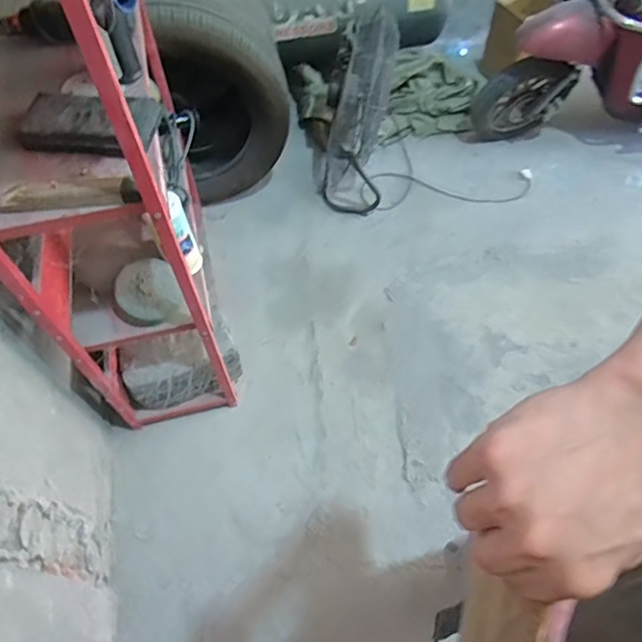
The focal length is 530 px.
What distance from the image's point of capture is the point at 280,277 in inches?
67.07

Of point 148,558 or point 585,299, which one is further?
point 585,299

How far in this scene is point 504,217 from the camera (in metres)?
1.83

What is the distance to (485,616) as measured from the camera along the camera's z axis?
0.34 metres

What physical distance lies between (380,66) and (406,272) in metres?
0.64

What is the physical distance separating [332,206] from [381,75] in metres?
0.45

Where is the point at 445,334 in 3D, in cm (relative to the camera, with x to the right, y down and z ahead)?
(38.0, 4.2, 161.2)

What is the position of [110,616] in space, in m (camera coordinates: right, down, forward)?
(-0.482, 0.679, 1.219)

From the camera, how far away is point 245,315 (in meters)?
1.62

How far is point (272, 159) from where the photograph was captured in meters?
1.71

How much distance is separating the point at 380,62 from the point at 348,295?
0.71 metres

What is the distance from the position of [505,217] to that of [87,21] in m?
1.53

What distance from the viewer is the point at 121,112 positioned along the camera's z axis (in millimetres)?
694

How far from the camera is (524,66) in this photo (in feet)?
5.76

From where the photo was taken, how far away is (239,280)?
1.69m

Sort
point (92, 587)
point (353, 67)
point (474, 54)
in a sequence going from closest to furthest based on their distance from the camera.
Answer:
point (92, 587), point (353, 67), point (474, 54)

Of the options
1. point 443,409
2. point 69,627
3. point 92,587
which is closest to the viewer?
point 69,627

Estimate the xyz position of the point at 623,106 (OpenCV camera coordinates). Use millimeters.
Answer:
(1036, -736, 1801)

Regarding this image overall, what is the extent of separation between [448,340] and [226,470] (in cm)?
75.0

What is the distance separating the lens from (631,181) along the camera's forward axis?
1.90 meters

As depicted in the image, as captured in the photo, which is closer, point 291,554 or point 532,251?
point 291,554

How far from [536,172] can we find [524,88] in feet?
0.94

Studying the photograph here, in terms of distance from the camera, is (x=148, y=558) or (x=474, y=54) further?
(x=474, y=54)
